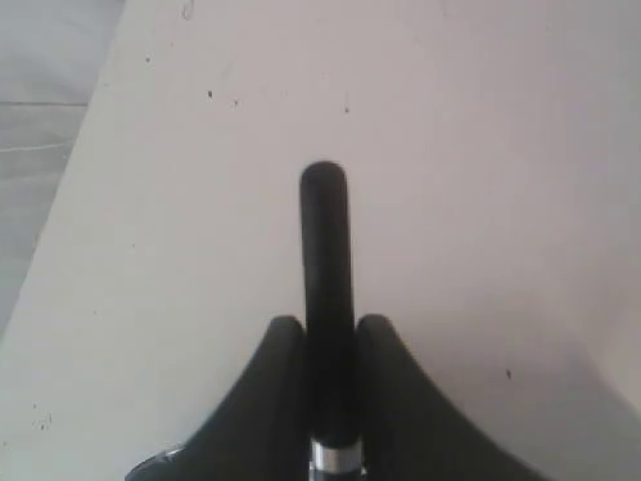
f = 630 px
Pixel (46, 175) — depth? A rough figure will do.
466 mm
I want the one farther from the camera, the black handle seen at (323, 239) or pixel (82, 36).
Pixel (82, 36)
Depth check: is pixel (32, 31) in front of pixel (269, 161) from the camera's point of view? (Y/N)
N
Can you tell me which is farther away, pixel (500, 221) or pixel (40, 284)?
Pixel (40, 284)
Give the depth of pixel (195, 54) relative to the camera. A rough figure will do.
249 mm
